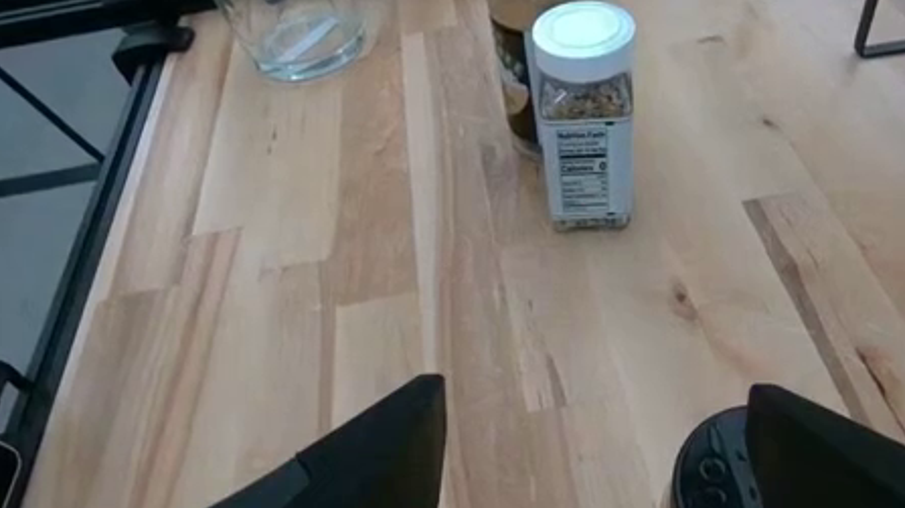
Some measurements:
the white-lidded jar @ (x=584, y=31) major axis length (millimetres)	109
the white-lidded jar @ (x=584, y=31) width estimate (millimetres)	42
